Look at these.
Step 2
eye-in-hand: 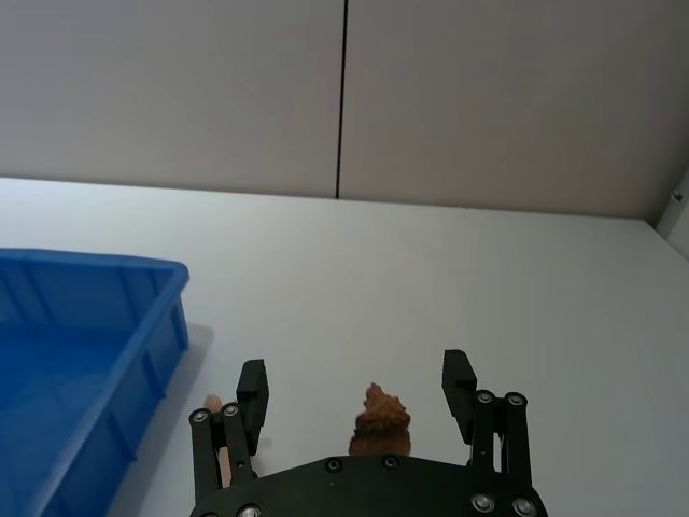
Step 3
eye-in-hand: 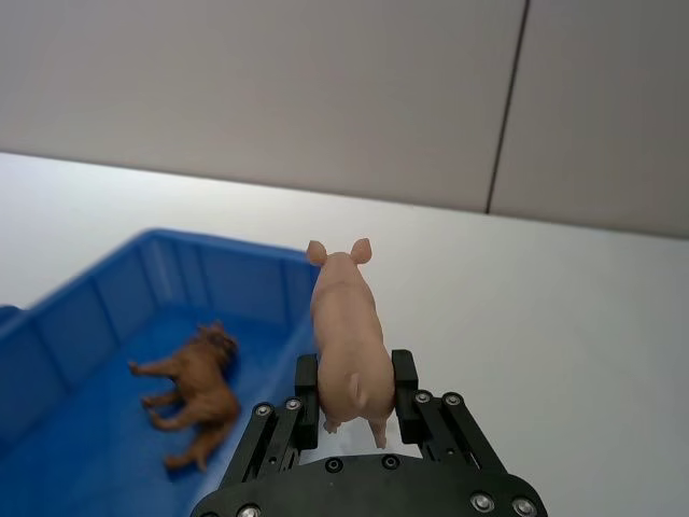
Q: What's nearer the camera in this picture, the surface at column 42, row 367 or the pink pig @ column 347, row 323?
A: The pink pig @ column 347, row 323
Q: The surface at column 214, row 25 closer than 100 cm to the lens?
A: Yes
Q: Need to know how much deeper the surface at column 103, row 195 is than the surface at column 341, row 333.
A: 41.3 cm
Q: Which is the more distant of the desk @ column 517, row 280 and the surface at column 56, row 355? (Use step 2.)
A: The desk @ column 517, row 280
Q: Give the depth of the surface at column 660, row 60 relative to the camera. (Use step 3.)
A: 39.6 cm
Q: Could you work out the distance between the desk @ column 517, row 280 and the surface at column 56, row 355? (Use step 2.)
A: 42.8 cm
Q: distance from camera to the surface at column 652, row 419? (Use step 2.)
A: 31.6 cm
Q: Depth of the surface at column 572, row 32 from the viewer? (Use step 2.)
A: 44.1 cm
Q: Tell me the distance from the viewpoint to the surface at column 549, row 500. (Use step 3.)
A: 23.7 cm
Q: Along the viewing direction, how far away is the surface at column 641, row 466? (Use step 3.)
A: 25.4 cm
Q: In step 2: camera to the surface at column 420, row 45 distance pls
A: 46.0 cm
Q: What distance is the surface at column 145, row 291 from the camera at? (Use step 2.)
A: 32.9 cm
